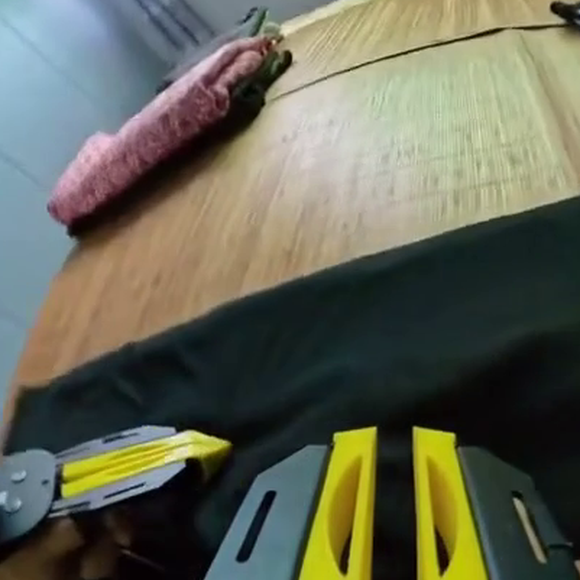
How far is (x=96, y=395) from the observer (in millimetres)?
545

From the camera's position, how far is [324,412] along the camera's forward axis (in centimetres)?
26.5

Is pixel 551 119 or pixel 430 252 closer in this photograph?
pixel 430 252

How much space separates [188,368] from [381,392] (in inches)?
9.72

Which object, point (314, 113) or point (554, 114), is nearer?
point (554, 114)

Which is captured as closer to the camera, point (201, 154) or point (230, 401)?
point (230, 401)

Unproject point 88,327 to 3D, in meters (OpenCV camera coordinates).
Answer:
(-0.415, 0.048, 0.818)

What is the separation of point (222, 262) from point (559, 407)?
495mm

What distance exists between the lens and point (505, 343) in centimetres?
22.0

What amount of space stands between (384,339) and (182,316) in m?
0.371

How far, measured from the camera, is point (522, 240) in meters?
0.271

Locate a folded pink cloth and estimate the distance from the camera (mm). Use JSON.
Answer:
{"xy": [151, 128], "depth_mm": 963}

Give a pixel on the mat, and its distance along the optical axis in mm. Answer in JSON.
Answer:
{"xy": [427, 128], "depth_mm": 537}

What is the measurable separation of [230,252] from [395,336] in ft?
1.226

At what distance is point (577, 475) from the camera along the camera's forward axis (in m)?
0.161

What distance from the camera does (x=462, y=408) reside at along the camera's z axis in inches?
8.40

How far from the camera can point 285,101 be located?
0.899 m

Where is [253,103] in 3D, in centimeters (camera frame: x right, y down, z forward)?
(-9.6, -42.7, 93.2)

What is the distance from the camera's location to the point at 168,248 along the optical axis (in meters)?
0.765
